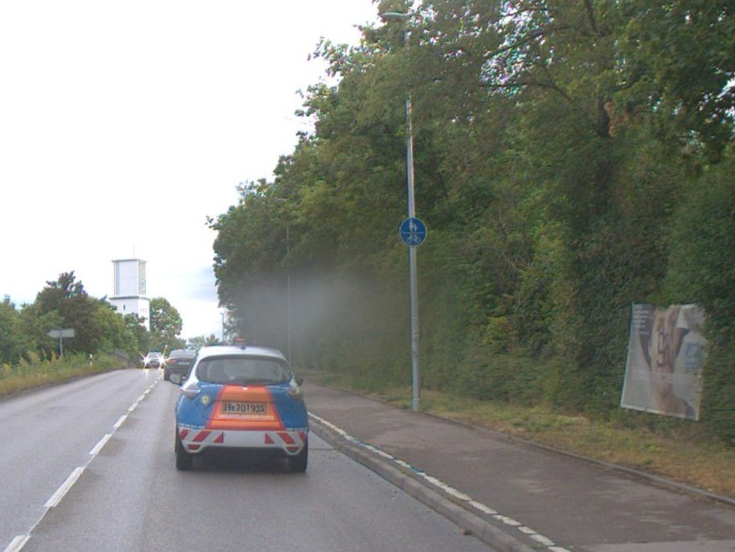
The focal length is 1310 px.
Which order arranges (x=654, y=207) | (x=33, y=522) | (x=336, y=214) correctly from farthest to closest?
(x=336, y=214) > (x=654, y=207) > (x=33, y=522)

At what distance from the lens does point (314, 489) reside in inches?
584

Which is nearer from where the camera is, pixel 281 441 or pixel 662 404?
pixel 281 441

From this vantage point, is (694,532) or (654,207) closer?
(694,532)

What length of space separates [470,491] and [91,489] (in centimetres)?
414

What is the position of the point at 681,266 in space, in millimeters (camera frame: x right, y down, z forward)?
(4412, -120, 19201)

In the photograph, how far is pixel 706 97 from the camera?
48.1 feet

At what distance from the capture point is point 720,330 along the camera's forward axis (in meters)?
16.9

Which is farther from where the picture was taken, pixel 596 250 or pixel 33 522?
pixel 596 250

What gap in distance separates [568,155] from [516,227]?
1047 cm

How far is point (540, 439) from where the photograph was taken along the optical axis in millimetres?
19394

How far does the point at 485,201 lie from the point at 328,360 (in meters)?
23.9

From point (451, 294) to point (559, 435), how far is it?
14424 mm

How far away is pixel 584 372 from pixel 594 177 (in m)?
3.19

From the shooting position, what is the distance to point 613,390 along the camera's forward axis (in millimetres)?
21224

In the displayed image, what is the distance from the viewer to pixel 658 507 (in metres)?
12.2

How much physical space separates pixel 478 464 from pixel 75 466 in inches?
204

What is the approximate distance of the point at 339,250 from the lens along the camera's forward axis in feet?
168

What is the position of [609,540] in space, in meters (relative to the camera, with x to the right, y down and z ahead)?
(1.84, 1.93, 10.20)

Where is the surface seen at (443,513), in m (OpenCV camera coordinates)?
(0.74, 2.19, 12.76)

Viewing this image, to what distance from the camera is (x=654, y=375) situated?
19429 millimetres

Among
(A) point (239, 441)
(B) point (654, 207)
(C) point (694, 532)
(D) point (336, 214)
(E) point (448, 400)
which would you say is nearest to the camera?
(C) point (694, 532)

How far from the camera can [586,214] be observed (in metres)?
22.7
